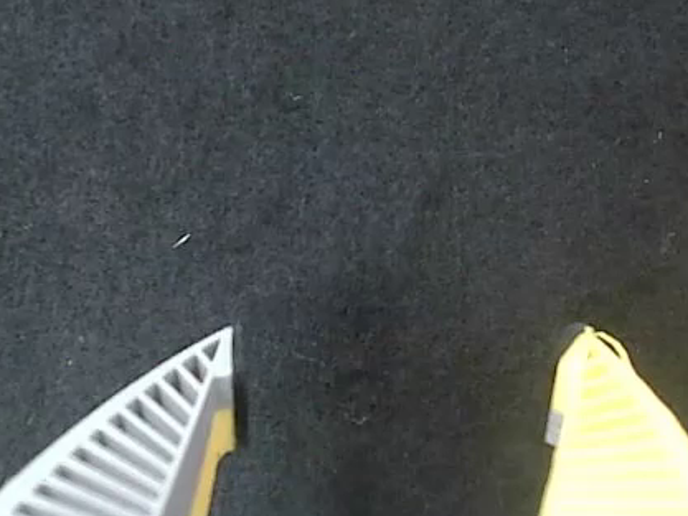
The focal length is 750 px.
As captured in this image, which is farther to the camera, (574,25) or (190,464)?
(574,25)

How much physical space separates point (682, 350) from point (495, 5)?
3.37 inches

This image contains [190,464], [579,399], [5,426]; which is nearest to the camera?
[190,464]

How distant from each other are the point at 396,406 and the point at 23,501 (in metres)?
0.09

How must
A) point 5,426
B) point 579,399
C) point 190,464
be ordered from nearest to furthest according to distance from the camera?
point 190,464, point 579,399, point 5,426

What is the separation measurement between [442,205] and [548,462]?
57 millimetres

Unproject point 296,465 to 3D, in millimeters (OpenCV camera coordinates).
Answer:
(-10, 43, 156)

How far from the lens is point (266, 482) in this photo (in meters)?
0.15

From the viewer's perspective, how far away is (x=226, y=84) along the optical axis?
17.3 cm

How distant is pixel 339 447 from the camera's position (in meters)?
0.16

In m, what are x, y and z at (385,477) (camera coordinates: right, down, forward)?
(0.008, 0.044, 0.156)

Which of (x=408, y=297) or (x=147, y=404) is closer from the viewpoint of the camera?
(x=147, y=404)

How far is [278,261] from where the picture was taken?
164mm

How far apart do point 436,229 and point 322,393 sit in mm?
43

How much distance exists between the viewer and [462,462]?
156 millimetres

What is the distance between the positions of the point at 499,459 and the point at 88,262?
0.317ft

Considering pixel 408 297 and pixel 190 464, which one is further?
pixel 408 297

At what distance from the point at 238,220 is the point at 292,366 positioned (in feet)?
0.11

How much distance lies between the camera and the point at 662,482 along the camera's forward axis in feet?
0.33

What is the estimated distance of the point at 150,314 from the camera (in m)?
0.16

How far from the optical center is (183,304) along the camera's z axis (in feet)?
0.53

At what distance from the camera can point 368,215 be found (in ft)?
0.55

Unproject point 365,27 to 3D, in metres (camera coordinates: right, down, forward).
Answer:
(0.005, -0.054, 0.175)
